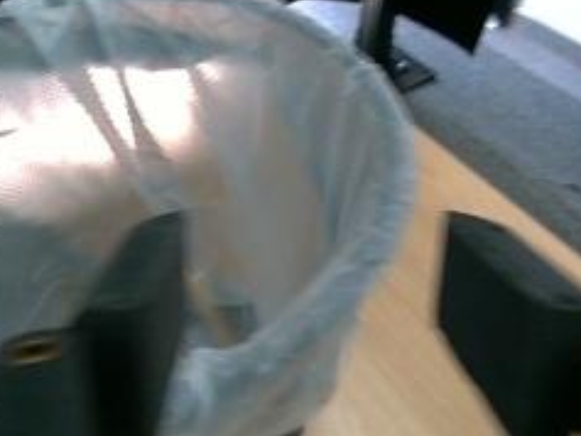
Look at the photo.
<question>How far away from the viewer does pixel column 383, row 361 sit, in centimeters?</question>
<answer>about 43.6 cm</answer>
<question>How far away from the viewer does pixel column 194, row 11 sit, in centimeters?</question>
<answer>about 28.3 cm</answer>
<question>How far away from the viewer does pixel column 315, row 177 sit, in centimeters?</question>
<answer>about 27.5 cm</answer>
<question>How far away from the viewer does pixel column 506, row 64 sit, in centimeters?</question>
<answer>about 177.1 cm</answer>
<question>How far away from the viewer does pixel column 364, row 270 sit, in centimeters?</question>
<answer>about 16.7 cm</answer>
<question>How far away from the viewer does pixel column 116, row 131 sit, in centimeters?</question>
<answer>about 32.0 cm</answer>
